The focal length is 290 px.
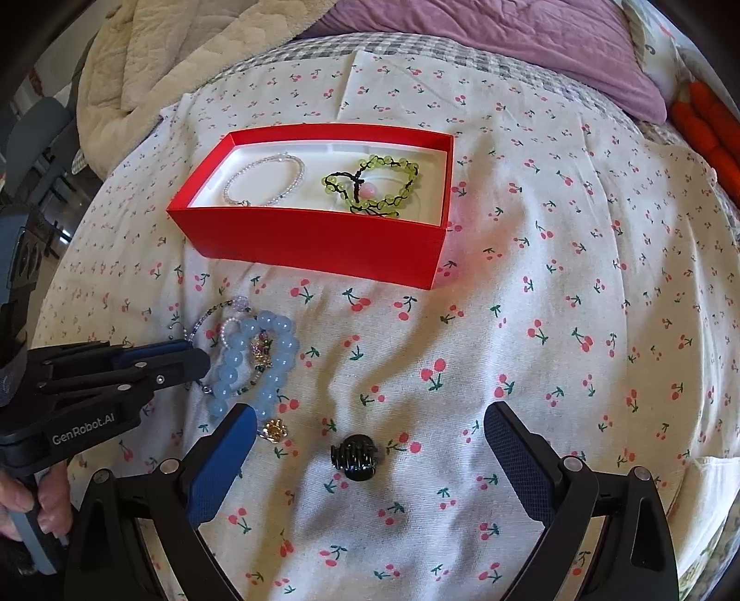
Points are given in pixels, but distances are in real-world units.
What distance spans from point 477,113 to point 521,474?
32.5cm

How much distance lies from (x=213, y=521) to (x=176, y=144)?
449 millimetres

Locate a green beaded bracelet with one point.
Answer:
(374, 184)

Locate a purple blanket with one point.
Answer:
[486,41]

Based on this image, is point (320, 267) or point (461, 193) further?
point (461, 193)

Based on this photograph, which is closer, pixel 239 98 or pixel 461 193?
pixel 461 193

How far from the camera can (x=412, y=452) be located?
5.28 inches

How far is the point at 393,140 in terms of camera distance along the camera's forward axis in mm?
166

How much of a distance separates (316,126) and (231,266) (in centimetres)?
11.9

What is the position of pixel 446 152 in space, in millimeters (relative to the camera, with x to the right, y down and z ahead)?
(51, -117, 163)

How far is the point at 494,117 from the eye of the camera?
22.3cm

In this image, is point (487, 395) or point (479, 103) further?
point (479, 103)

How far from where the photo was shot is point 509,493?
12.2 centimetres

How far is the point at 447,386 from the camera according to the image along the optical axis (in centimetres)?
14.5

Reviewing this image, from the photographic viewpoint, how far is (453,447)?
13.3 cm

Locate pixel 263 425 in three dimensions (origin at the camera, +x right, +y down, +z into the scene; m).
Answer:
(-0.063, 0.058, 0.151)

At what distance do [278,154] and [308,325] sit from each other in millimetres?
134

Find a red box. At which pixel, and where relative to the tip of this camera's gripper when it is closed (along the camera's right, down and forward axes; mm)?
(323, 244), offset (-28, -81, 22)

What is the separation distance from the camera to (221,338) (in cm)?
16.9

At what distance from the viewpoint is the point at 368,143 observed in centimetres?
17.0

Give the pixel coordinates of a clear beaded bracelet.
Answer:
[266,178]
